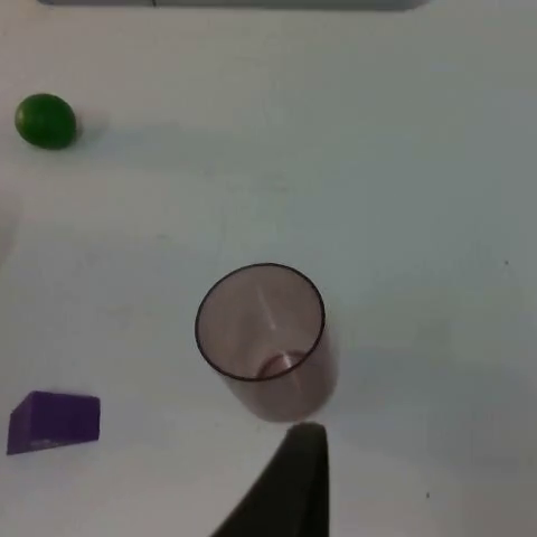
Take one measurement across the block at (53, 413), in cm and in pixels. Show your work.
True size: about 3.3 cm
Edges: (53, 393), (53, 448)
Size in the image = 448 - 393 = 55 px
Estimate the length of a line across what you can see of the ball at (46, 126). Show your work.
True size: about 4.3 cm
Edges: (46, 93), (46, 149)
Size in the image = 149 - 93 = 56 px
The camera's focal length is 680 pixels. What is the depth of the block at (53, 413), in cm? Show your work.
Depth = focal length * true size / size in the image = 680 * 3.3 / 55 = 40.8 cm
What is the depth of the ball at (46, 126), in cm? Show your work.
Depth = focal length * true size / size in the image = 680 * 4.3 / 56 = 52.2 cm
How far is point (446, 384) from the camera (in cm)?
43.5
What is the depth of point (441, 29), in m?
0.600
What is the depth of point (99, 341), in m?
0.469
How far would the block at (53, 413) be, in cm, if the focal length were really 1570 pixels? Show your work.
Depth = focal length * true size / size in the image = 1570 * 3.3 / 55 = 94.2 cm
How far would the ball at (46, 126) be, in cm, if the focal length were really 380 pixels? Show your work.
Depth = focal length * true size / size in the image = 380 * 4.3 / 56 = 29.2 cm
